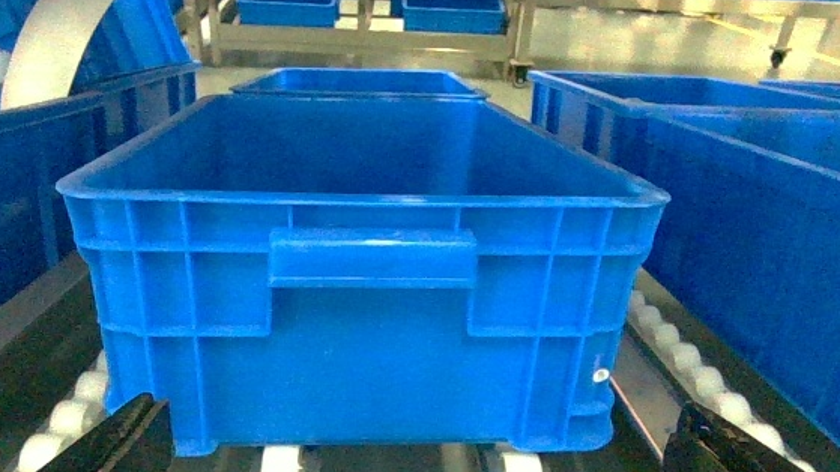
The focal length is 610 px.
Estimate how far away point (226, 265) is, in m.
0.310
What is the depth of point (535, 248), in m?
0.313
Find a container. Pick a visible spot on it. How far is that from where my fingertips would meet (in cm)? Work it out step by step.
Where the fingertips would meet: at (423, 399), depth ≈ 10.0 cm
Container: at (356, 269), depth ≈ 29.8 cm
Forward = object depth − fingertip depth = 29.8 − 10.0 = 19.8 cm
Right of the fingertips ≈ -1.6 cm
Down from the fingertips ≈ -1.9 cm
Total distance = √(forward² + right² + down²) = √(19.8² + (-1.6)² + (-1.9)²) = 20.0 cm
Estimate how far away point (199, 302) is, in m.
0.318
